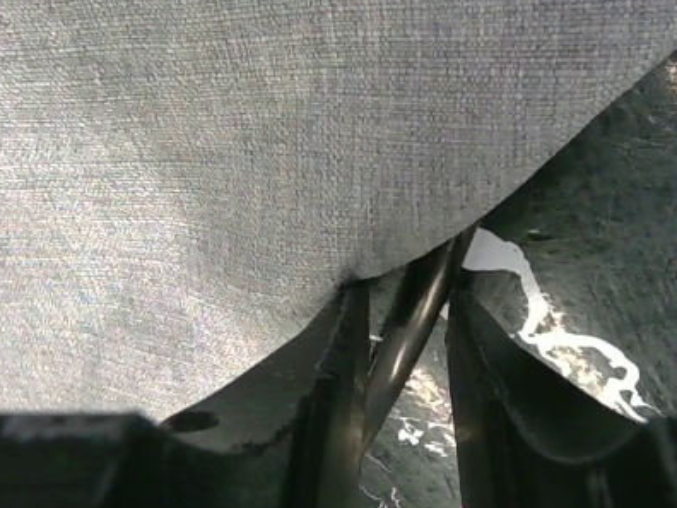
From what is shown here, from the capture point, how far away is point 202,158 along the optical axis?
137mm

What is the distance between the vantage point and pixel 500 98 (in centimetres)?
11.0

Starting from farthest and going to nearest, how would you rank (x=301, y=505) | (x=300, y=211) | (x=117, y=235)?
(x=117, y=235), (x=300, y=211), (x=301, y=505)

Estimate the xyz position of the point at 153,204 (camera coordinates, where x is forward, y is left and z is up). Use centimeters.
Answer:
(14.8, 3.9, 1.1)

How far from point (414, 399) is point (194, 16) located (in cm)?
10.8

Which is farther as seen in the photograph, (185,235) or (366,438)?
(366,438)

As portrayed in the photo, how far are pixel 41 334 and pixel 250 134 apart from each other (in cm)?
9.6

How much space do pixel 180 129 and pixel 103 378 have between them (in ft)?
0.29

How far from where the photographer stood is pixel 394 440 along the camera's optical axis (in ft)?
0.62

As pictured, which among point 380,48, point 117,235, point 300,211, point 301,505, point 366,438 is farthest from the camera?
point 366,438

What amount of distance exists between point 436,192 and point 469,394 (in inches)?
1.49

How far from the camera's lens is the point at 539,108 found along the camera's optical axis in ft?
0.36

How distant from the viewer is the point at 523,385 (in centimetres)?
8.9

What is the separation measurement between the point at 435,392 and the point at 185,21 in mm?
107

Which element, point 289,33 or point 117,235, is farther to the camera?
point 117,235

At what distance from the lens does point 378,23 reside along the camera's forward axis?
0.355ft

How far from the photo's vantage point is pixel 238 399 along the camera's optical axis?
8.9cm

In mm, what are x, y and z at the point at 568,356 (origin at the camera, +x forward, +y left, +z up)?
(152, -54, -24)

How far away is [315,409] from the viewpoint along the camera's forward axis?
0.280 feet

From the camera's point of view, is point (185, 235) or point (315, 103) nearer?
point (315, 103)

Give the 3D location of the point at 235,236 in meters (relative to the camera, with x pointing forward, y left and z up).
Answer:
(0.146, 0.022, 0.004)

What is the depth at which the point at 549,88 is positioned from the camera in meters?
0.11

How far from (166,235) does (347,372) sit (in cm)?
6.1
